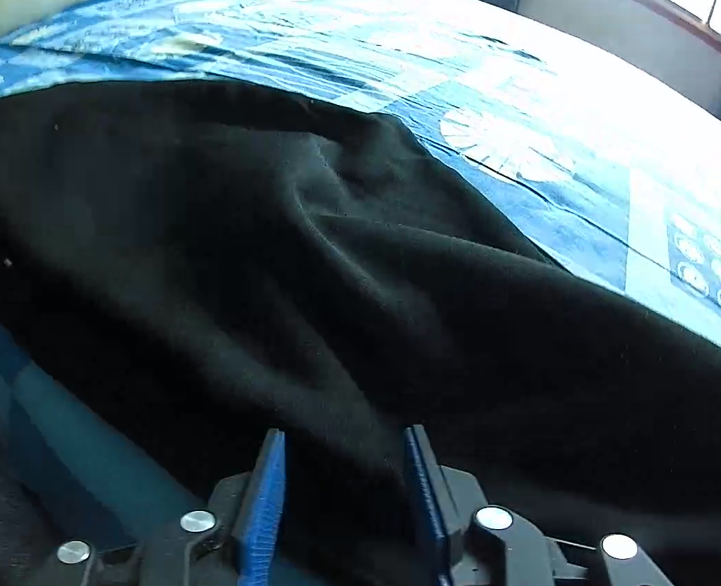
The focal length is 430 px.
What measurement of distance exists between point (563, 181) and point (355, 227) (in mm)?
258

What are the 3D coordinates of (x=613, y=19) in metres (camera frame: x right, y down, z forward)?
(1.657, -1.844, 1.990)

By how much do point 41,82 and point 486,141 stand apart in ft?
1.885

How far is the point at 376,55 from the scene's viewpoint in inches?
20.01

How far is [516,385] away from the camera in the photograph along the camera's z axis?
0.497ft

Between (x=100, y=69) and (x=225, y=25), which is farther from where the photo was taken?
(x=225, y=25)

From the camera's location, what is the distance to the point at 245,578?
5.7 cm

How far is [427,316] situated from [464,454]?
53 mm

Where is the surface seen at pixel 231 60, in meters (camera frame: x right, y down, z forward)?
(-0.154, -0.288, 0.450)

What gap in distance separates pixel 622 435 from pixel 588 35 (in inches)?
120.69

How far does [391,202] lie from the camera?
0.233 meters

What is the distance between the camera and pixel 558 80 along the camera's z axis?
613 millimetres

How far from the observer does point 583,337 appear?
5.87 inches

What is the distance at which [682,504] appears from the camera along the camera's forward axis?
0.420 feet

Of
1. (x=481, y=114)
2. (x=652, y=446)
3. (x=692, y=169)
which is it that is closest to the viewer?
(x=652, y=446)

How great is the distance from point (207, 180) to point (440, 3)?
114.6cm

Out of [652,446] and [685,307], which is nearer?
[652,446]

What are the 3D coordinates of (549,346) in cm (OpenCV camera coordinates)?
(7.3, 1.9, 15.1)

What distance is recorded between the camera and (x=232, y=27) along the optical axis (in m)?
0.576

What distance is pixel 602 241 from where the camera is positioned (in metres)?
0.292

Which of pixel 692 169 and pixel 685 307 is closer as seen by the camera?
pixel 685 307

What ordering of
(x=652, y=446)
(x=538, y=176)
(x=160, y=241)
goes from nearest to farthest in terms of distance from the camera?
(x=652, y=446)
(x=160, y=241)
(x=538, y=176)

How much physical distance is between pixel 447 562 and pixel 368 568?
70mm
